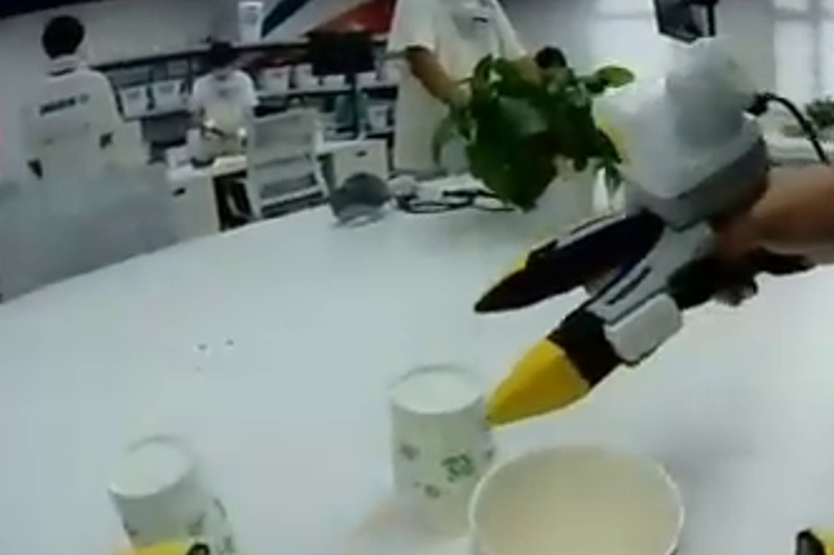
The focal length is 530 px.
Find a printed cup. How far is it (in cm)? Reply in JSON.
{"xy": [440, 443], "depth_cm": 27.0}
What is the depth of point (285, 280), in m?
0.731
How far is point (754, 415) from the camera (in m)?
0.376
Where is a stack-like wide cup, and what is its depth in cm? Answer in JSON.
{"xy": [576, 551], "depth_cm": 17.0}
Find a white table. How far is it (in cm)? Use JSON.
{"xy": [285, 325], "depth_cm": 57.4}
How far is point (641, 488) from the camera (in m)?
0.182
